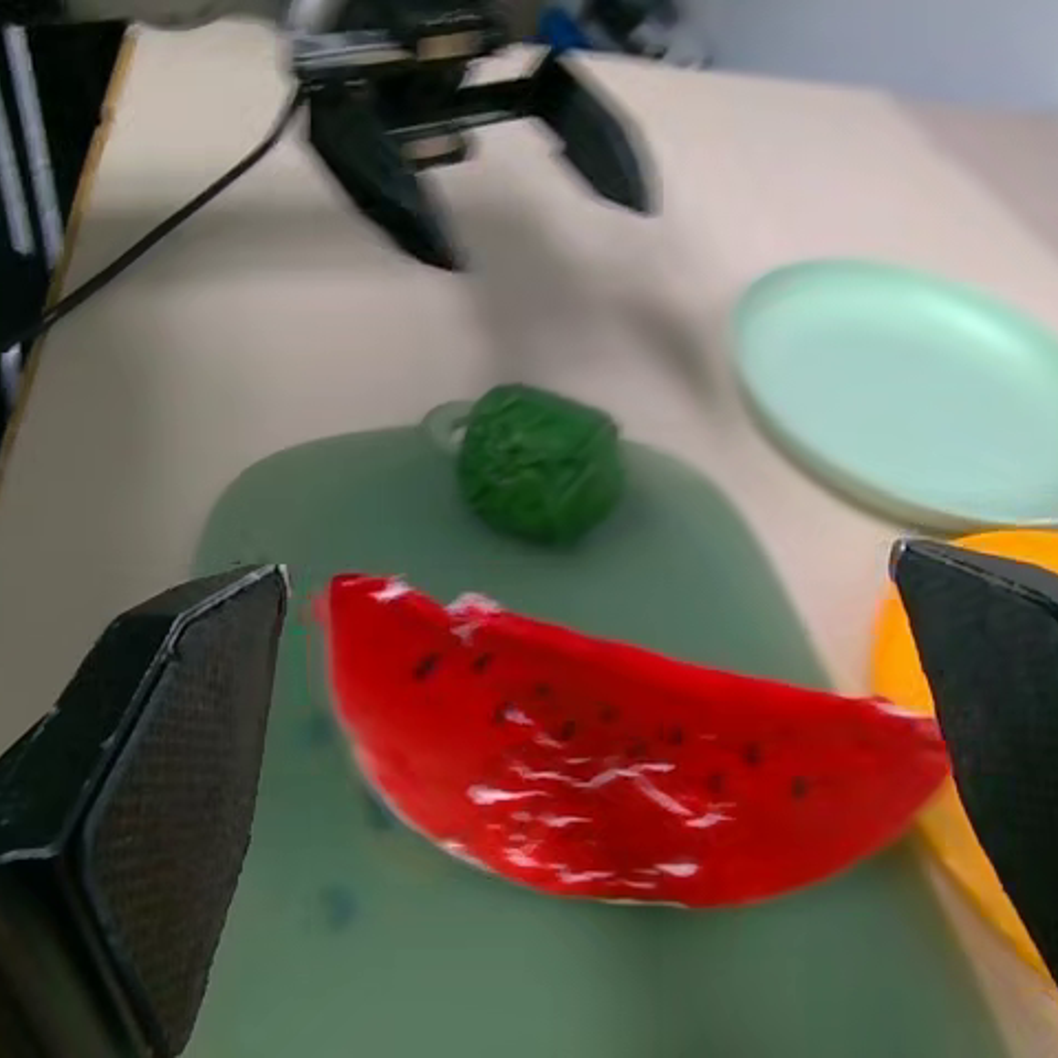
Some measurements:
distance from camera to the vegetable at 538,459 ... 287 mm
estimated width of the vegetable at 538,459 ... 57 mm
